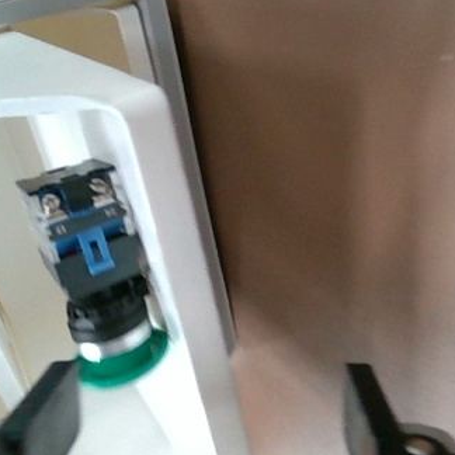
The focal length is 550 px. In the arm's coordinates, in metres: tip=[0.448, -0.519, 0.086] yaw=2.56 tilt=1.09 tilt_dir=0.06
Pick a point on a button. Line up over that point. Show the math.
Button: at (97, 267)
Going straight down, the gripper lands at: (419, 278)
Error right in the image ≈ -0.055 m
Error up in the image ≈ 0.018 m
Image right, in the arm's axes = (cos(yaw), sin(yaw)) = (cos(2.56), sin(2.56)) = (-0.836, 0.549)
Image up, in the arm's axes = (-sin(yaw), cos(yaw)) = (-0.549, -0.836)
Move = error right × image right + error up × image up = -0.055 × (-0.836, 0.549) + 0.018 × (-0.549, -0.836) = (0.036, -0.045) m
Target = tip + move = (0.448, -0.519) + (0.036, -0.045) = (0.484, -0.564) m
Length of the move = √(0.036² + (-0.045)²) = 0.058 m
Lined up to begin with (within 0.02 m)? 0.058 ≥ 0.02, so no
